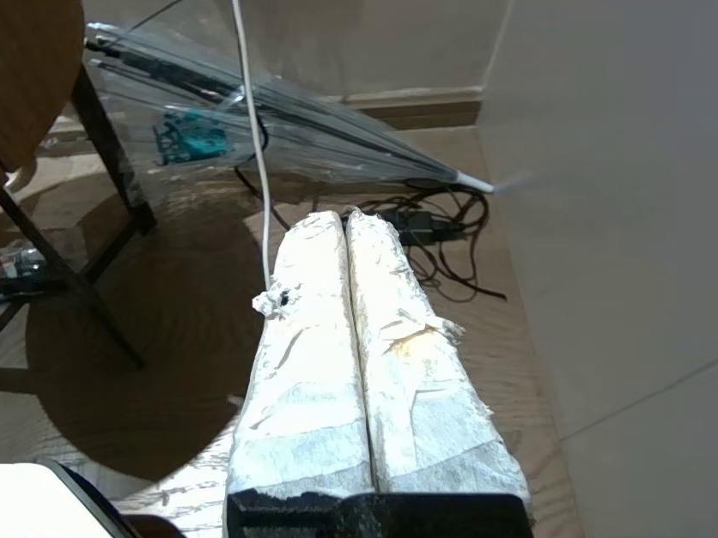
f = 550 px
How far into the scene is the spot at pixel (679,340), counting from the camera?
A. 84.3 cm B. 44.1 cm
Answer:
B
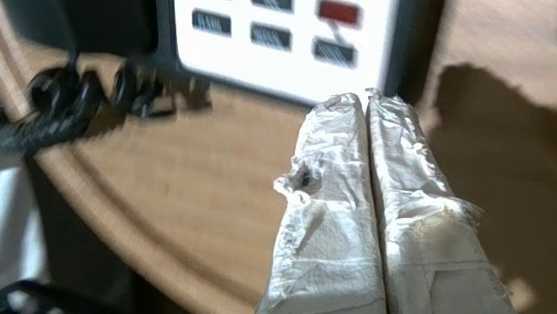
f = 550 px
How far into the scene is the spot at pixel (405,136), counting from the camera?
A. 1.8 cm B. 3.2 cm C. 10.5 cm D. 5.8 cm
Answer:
C
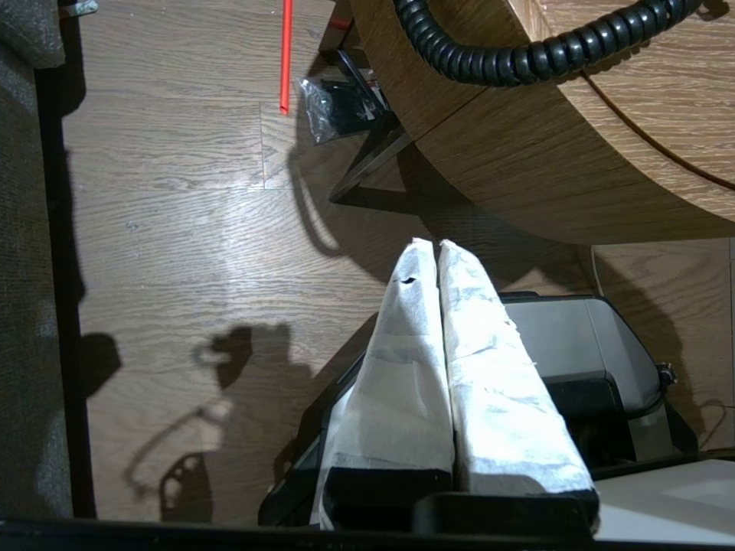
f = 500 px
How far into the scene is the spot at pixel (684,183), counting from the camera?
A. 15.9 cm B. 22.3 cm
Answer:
B
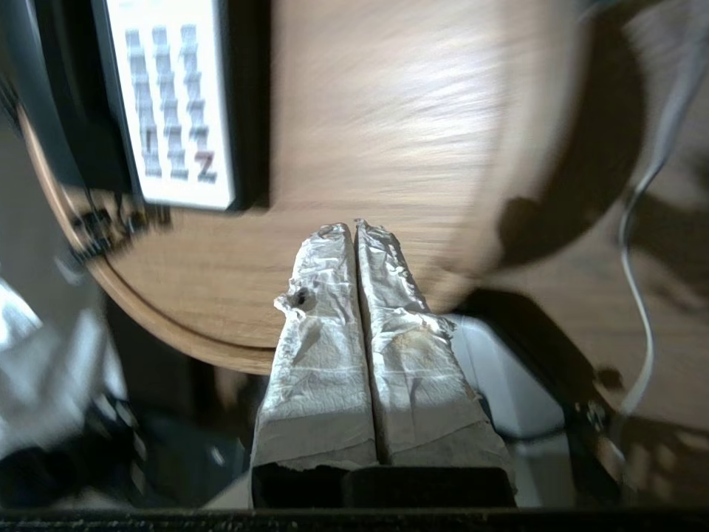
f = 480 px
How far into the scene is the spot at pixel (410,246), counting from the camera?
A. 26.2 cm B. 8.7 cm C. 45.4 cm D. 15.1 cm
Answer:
A
